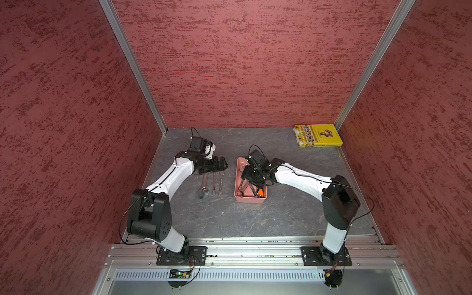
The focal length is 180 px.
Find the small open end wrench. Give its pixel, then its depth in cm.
(220, 192), 94.0 cm
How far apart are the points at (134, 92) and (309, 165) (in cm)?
104.9
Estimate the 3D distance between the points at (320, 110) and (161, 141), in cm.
108.3
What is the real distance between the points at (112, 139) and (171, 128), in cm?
48.8
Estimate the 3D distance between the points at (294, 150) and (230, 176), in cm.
43.9
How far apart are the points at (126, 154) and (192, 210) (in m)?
0.421
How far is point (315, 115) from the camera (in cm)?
118.2
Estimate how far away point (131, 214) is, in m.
0.451
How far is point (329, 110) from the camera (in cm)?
115.0
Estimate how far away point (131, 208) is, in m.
0.451
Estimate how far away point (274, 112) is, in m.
1.164
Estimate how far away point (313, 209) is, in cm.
89.2
